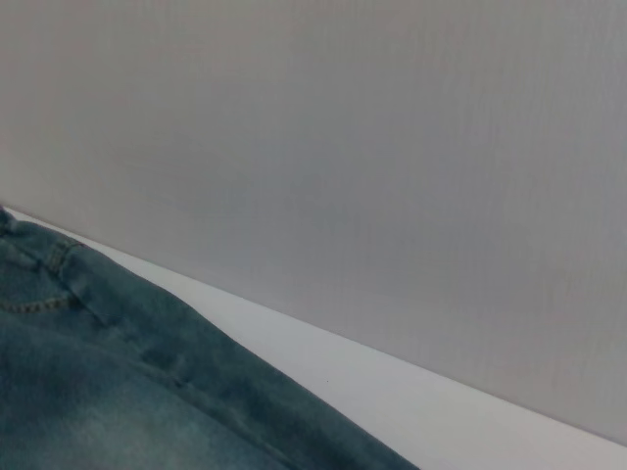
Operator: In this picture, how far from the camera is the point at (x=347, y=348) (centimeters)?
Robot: 39.2 cm
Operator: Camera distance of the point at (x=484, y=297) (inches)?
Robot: 13.1 in
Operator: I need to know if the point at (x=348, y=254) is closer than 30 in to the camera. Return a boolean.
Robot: true
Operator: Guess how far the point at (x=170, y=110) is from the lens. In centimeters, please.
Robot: 40.4 cm
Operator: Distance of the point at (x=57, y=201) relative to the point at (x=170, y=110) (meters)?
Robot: 0.177 m
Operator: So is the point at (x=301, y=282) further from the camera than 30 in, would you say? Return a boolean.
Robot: false
